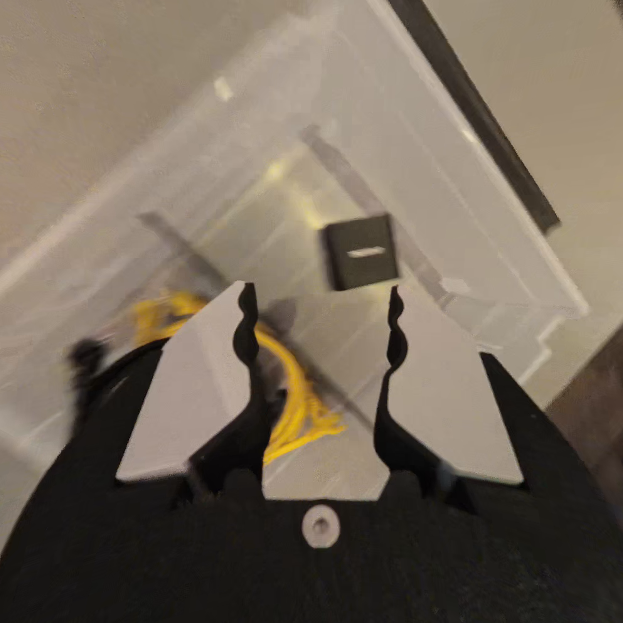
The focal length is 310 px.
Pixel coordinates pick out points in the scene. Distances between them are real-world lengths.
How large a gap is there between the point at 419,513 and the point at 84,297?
0.194 metres

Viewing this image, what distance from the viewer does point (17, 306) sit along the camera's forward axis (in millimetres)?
139

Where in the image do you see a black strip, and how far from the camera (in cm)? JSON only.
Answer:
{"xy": [455, 74], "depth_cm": 25.0}

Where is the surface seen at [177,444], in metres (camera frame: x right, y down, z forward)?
(-0.028, 0.028, 0.066)

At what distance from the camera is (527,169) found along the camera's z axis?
0.271 metres

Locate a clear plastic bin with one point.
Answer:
(415, 109)

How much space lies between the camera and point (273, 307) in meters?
0.247

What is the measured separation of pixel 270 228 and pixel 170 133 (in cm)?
11.4

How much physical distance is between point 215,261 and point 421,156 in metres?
0.157

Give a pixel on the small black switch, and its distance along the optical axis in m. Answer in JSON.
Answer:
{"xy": [361, 252], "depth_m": 0.232}

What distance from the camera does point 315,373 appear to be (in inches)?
10.21

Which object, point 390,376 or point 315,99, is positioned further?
point 315,99

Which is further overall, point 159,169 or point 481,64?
point 481,64

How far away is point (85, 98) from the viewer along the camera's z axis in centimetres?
21.0

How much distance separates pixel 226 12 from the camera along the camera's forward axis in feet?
0.711

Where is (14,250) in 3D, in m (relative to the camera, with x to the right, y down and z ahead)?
(-0.194, -0.040, 0.214)

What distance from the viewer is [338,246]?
0.229 m

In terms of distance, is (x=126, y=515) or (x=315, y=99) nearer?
(x=126, y=515)

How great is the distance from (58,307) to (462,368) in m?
0.189

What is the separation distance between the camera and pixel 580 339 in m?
0.303
